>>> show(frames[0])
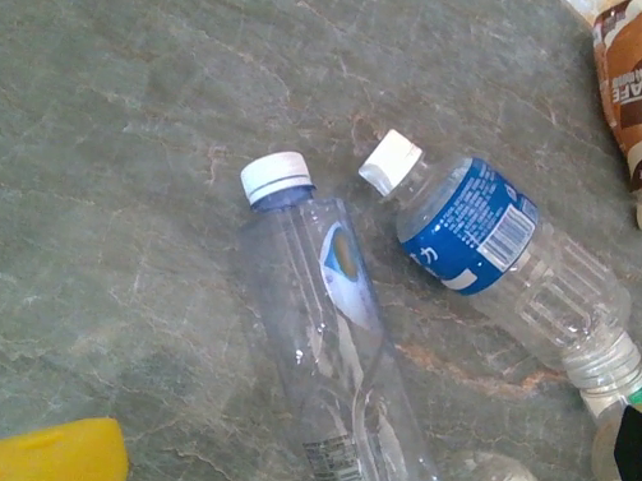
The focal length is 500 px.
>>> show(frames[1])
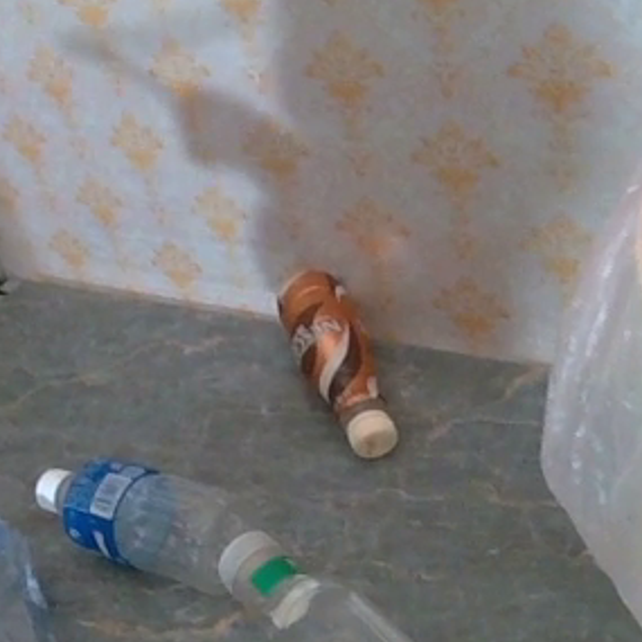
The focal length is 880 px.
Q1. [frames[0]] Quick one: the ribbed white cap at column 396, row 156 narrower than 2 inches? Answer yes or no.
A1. yes

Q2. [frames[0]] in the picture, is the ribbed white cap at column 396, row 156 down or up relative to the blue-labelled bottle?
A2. up

